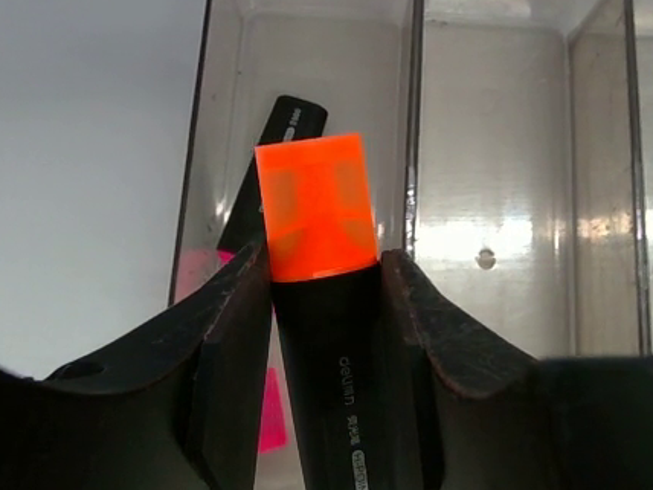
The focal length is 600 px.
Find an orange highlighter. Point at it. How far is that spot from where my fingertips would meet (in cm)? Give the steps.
Where the fingertips would meet: at (326, 258), depth ≈ 14.9 cm
Orange highlighter: at (318, 208), depth ≈ 13.5 cm
Ahead = object depth - fingertip depth = 13.5 - 14.9 = -1.4 cm
Right of the fingertips ≈ -0.1 cm
Down from the fingertips ≈ -1.3 cm
Distance = √(ahead² + right² + down²) = √((-1.4)² + (-0.1)² + (-1.3)²) = 1.9 cm
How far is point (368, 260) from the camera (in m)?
0.14
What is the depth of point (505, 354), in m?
0.08
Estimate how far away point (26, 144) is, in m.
0.27
